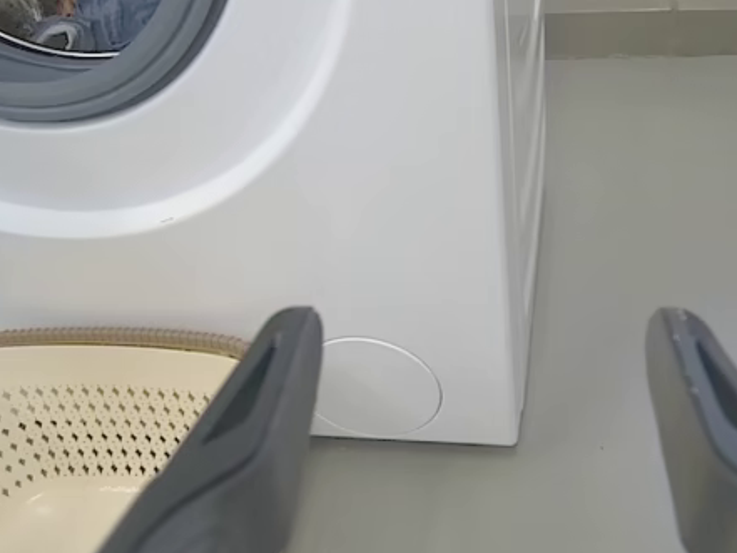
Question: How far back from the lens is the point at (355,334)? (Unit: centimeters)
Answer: 55.6 centimeters

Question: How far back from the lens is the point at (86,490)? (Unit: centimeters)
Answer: 65.6 centimeters

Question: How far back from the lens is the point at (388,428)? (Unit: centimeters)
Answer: 60.9 centimeters

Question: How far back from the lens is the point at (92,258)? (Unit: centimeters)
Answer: 56.0 centimeters

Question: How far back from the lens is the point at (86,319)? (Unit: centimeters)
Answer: 60.0 centimeters

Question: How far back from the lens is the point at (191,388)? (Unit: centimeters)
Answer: 58.8 centimeters

